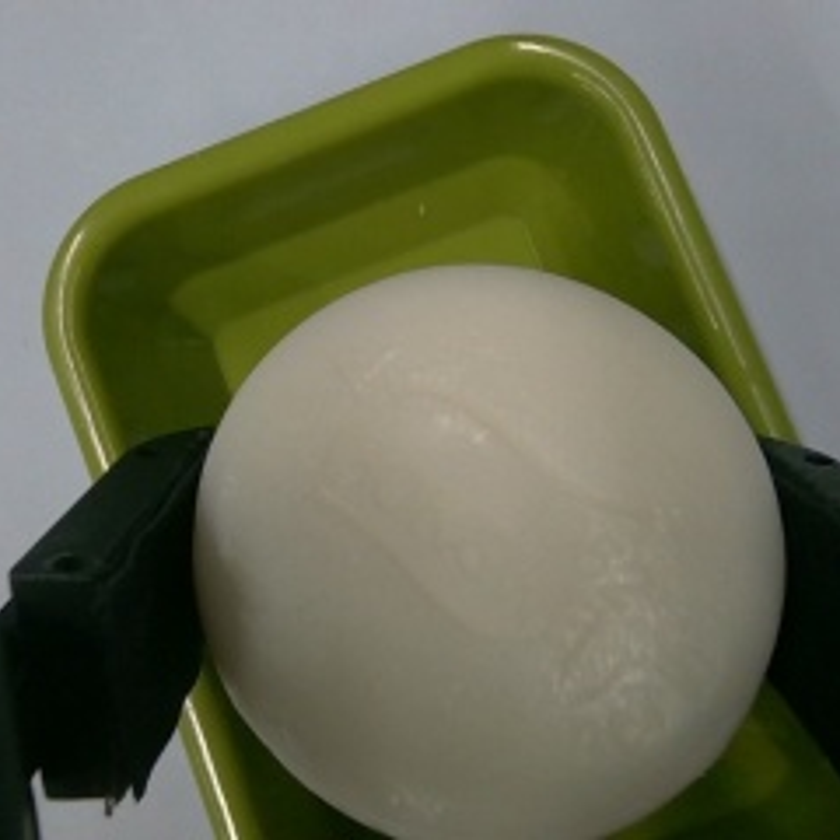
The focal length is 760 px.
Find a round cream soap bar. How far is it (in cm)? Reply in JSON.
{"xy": [491, 526], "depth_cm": 7.0}
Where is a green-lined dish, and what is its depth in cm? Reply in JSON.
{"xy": [491, 159], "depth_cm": 12.1}
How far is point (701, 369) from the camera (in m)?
0.08
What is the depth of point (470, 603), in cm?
7.0
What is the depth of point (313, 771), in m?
0.07
